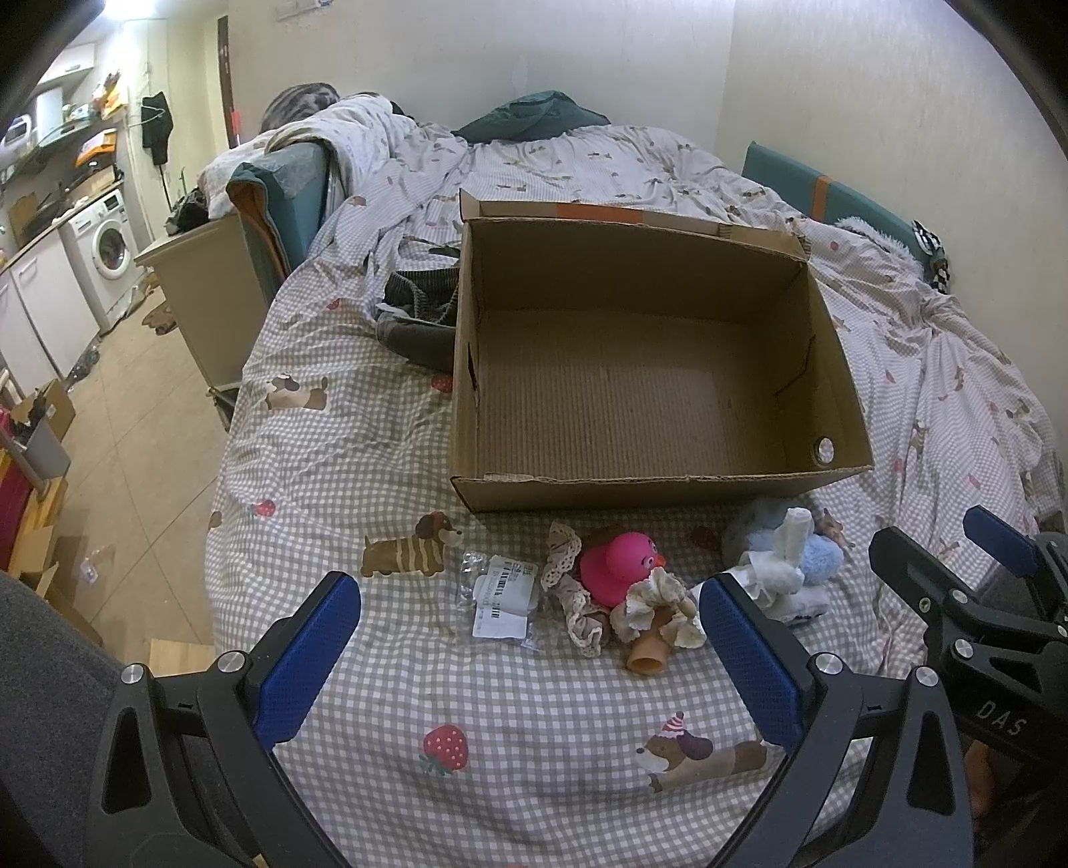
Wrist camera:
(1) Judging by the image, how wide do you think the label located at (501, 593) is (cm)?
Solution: 3.9 cm
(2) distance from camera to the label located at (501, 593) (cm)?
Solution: 23.3 cm
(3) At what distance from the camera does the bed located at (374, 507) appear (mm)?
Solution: 277 mm
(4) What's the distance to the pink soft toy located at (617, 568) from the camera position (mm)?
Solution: 214 mm
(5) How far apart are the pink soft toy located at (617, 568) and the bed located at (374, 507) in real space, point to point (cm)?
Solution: 17.1 cm
